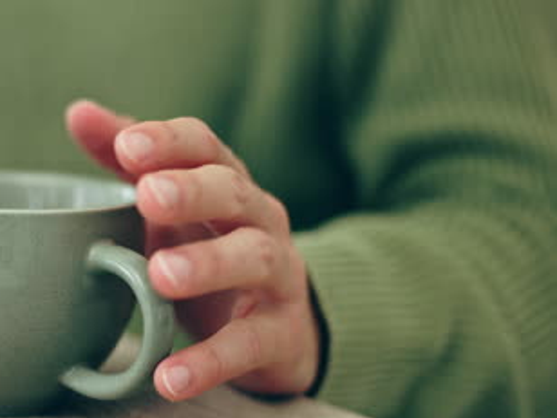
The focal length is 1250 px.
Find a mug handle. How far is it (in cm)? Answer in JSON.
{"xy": [151, 326], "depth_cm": 44.1}
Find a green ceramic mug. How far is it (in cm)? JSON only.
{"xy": [4, 285], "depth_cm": 44.6}
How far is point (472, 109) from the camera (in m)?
0.664
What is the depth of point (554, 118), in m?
0.656
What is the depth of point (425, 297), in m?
0.589
